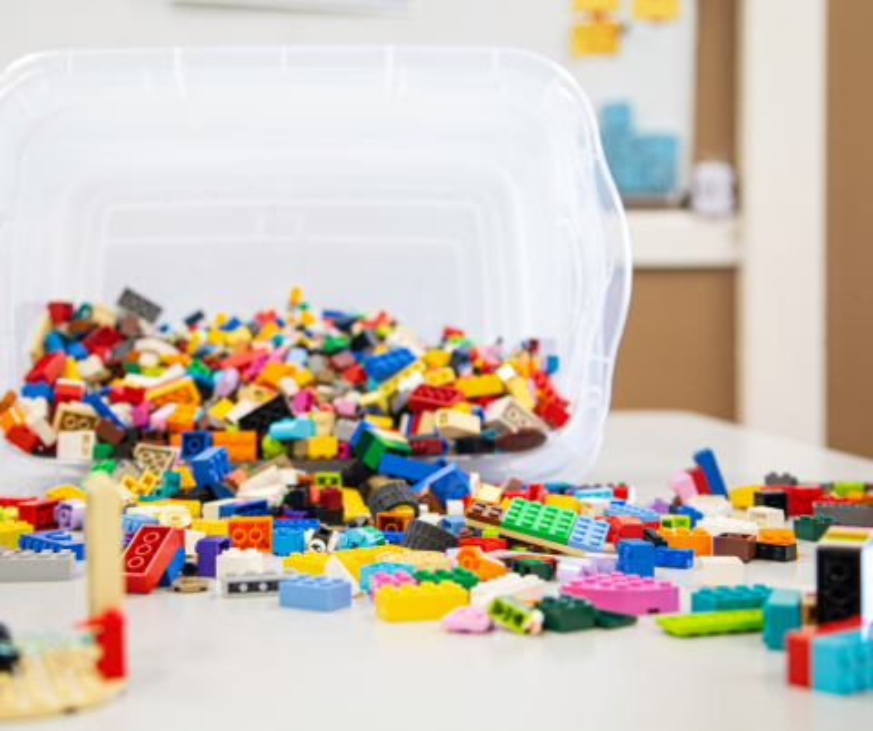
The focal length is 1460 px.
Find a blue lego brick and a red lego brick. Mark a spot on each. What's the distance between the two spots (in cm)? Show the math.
Blue lego brick: at (730, 599), depth ~ 47.8 cm
Red lego brick: at (804, 648), depth ~ 41.5 cm
Offset in the image plane ~ 0.9 cm
Depth offset = 47.8 - 41.5 = 6.3 cm
Distance = sqrt(offset in the image plane**2 + depth offset**2) = sqrt(0.9**2 + 6.3**2) = 6.4 cm
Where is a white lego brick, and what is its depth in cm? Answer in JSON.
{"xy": [508, 590], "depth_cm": 49.2}
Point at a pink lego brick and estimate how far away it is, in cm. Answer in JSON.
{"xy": [626, 593], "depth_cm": 48.7}
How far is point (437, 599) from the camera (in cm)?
48.3
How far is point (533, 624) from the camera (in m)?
0.46
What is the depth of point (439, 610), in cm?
48.2
